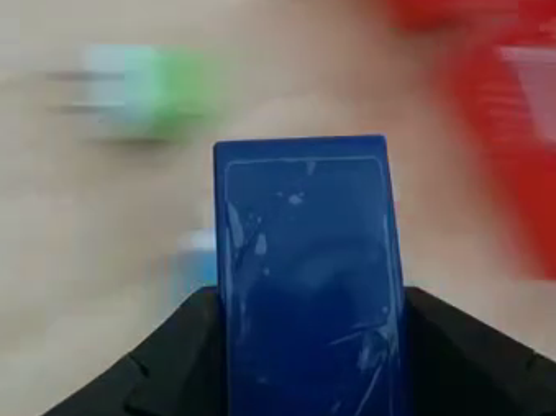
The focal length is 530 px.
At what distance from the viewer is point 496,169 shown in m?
0.281

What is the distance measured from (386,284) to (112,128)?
156mm

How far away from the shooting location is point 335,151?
0.326 feet

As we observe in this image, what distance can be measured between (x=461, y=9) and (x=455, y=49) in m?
0.025

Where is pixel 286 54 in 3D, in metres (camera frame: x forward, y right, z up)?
(0.266, 0.004, 0.076)

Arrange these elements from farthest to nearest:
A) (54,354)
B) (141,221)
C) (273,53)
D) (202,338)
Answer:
(273,53) → (141,221) → (54,354) → (202,338)

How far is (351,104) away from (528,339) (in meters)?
0.150

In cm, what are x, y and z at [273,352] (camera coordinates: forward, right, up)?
(8.8, -0.1, -2.4)

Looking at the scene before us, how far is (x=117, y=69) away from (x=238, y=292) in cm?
16.3

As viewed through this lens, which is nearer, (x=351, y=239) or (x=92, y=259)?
(x=351, y=239)

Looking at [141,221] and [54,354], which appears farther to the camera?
[141,221]

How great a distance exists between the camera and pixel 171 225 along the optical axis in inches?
8.44

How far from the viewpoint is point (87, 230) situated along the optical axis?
19.8cm

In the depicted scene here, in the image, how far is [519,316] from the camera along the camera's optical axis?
27.3cm

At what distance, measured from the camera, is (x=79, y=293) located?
0.190 metres

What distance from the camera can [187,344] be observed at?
78 mm

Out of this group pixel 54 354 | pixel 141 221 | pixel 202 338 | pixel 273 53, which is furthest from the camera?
pixel 273 53

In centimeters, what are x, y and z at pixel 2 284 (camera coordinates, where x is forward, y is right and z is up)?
(17.9, -9.5, -2.6)

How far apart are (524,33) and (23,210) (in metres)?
0.270

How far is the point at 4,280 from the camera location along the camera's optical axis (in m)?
0.179

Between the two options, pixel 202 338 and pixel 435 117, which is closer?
pixel 202 338

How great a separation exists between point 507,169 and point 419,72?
70 mm

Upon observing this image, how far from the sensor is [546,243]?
0.272m
